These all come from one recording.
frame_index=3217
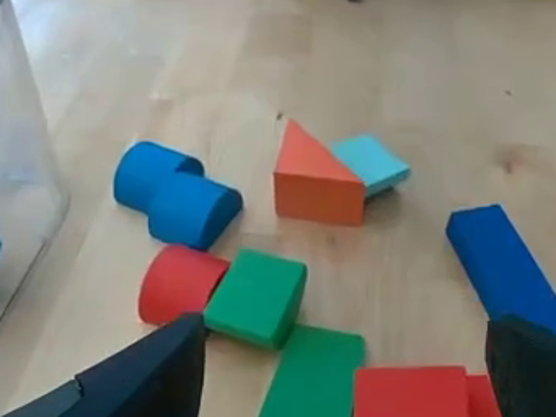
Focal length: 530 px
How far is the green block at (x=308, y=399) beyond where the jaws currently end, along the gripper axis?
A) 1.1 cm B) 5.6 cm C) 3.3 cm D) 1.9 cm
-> B
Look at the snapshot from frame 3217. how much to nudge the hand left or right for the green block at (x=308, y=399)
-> left: 0.6 cm
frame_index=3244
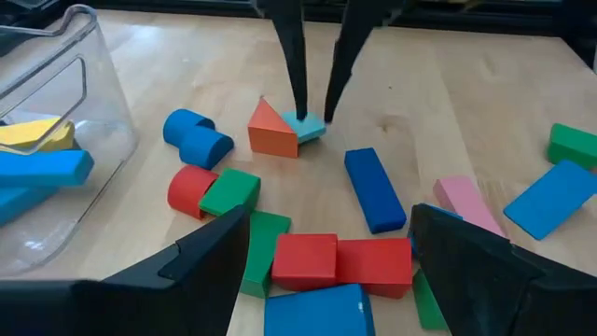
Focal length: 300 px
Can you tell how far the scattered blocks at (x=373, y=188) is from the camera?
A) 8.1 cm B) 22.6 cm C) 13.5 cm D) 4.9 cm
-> B
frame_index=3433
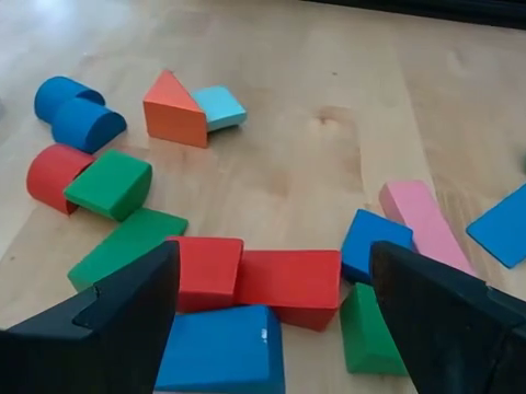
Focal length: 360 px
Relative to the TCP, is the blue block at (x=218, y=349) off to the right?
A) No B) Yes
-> A
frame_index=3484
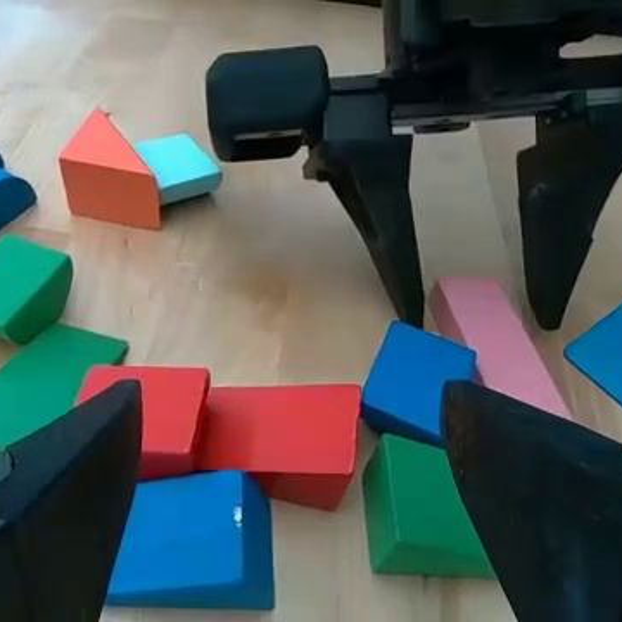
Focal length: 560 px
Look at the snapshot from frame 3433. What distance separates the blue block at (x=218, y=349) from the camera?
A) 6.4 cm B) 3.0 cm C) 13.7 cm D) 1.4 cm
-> C
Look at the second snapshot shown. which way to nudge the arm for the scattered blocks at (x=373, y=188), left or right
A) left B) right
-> B
